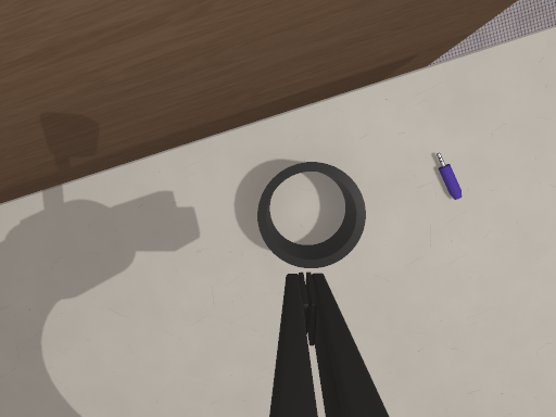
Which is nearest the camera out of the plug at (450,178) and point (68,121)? plug at (450,178)
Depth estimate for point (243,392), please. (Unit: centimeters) 32.6
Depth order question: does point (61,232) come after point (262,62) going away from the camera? no
